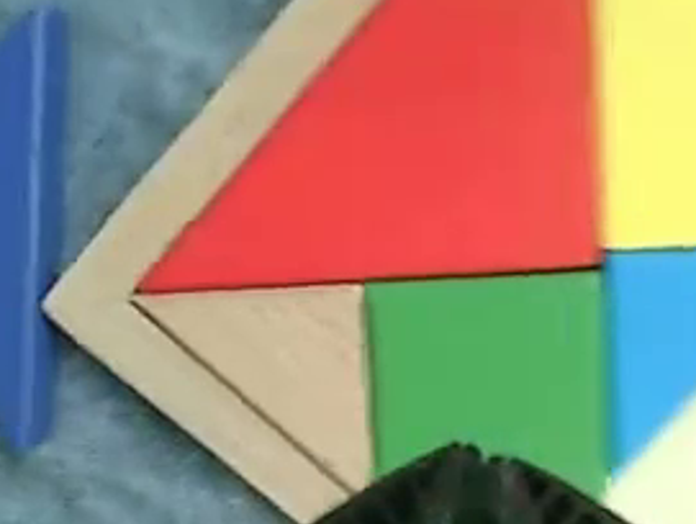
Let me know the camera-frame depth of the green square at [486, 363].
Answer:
171 mm, roughly.
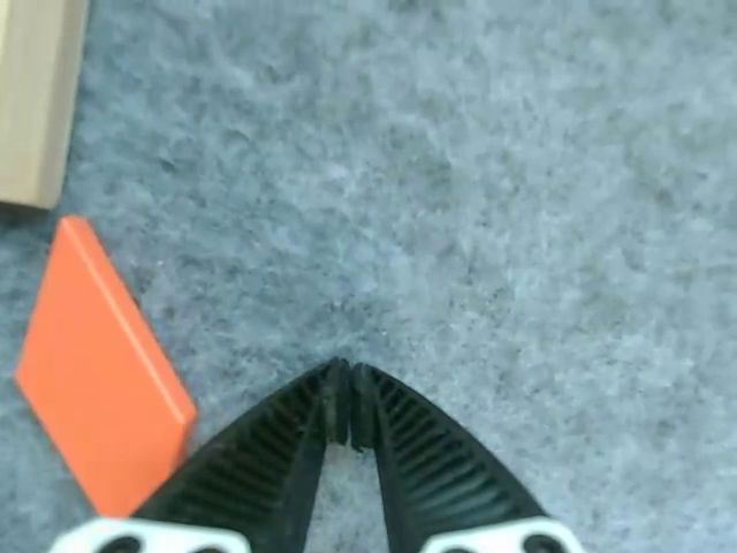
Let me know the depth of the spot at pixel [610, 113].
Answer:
136 mm, roughly.
